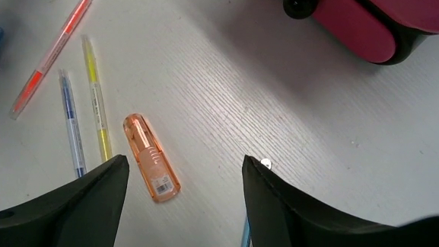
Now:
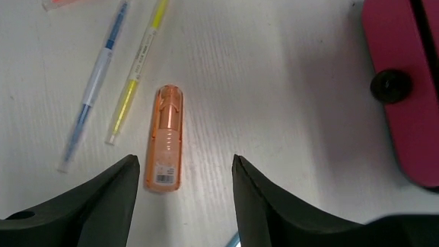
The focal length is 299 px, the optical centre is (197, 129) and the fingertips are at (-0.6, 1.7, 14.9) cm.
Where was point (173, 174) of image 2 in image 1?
[168, 180]
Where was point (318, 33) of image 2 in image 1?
out of view
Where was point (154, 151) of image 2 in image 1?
[145, 171]
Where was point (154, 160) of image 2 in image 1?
[148, 178]
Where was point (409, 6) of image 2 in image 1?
out of view
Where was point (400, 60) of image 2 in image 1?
out of view
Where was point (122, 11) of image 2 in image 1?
[64, 85]
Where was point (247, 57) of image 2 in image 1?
[177, 55]
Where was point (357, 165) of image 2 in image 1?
[324, 81]
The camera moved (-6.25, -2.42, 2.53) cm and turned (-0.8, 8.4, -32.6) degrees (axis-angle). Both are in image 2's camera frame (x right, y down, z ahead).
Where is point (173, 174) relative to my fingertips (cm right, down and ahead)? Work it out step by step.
Match in image 1: (168, 180)
Lens distortion: small
Without the rotation = (168, 180) rotated by (0.8, -8.4, 32.6) degrees = (102, 141)
Shift in x = 102 - 173 = -71 px
Pixels from centre = 102 - 197 = -95 px
Depth = (focal length * move right - pixels from centre * move ahead) / shift = (299 * (-6.25) - (-95) * 2.53) / (-71) = (-1868.75 - (-240.35)) / (-71) = -1628.4 / (-71) = 22.9 cm
Right of the camera = (x - centre x) * depth / focal length = (173 - 197) * 22.9 / 299 = -1.8 cm
Down from the camera = (y - centre y) * depth / focal length = (174 - 129) * 22.9 / 299 = 3.4 cm
Offset = (right, down, depth) - fingertips = (-1.8, 3.4, 22.9) - (-0.6, 1.7, 14.9) = (-1.2, 1.7, 8.0) cm
Would closing now pinch that exact spot? no
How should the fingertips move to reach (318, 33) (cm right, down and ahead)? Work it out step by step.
Match in image 1: out of view, so can't triangulate
Depth ≈ 28.5 cm
Right of the camera ≈ 11.7 cm
Down from the camera ≈ -9.2 cm
Offset = (right, down, depth) - fingertips = (11.7, -9.2, 28.5) - (-0.6, 1.7, 14.9) = (12.3, -10.9, 13.6) cm
Would closing now pinch that exact spot? no
